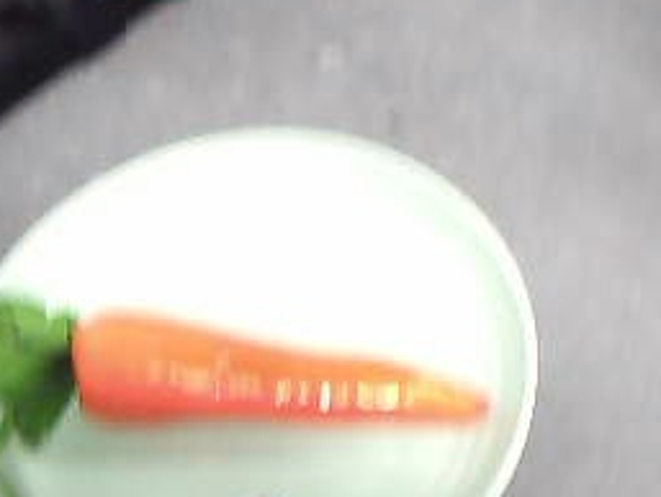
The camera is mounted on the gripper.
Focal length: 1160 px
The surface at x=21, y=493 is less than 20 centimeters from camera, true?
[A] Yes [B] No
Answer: B
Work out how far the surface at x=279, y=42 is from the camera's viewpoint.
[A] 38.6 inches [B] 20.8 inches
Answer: B
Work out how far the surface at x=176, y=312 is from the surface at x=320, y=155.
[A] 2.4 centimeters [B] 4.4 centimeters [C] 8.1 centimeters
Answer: C
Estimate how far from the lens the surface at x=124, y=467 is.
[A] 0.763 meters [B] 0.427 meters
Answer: B
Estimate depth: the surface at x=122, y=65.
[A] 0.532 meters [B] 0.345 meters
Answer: A
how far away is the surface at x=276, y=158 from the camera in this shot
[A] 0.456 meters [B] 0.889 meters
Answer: A
